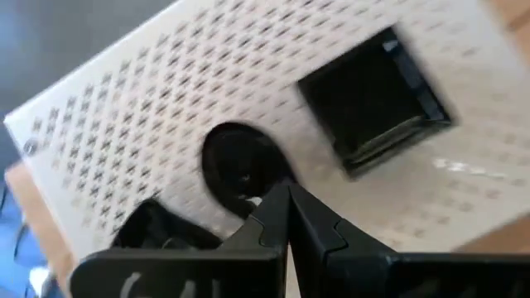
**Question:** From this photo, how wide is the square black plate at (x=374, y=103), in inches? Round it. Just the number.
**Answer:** 2

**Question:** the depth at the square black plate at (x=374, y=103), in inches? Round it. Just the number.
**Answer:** 6

